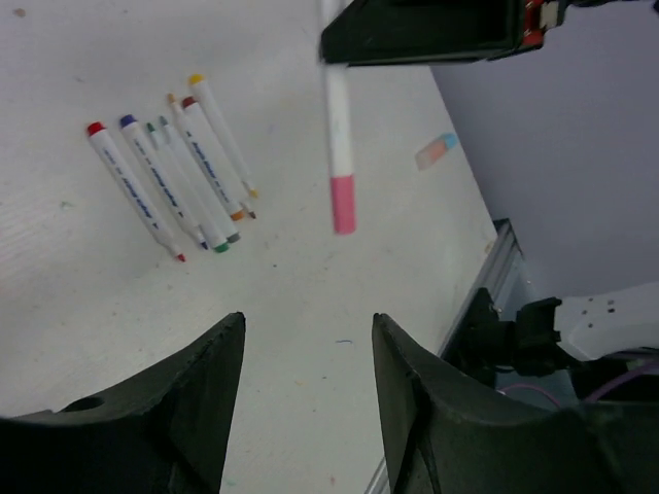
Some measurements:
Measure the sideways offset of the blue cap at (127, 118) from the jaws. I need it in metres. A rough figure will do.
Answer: left: 0.14 metres
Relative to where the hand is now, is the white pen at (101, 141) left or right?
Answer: left
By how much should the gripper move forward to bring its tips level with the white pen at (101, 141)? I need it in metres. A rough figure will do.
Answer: approx. 0.16 metres
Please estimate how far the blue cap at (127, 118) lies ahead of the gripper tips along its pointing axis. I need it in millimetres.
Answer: approx. 182 millimetres
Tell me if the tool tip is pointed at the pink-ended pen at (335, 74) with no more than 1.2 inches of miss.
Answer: no
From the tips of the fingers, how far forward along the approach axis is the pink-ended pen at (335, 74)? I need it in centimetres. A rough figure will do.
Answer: approx. 10 centimetres
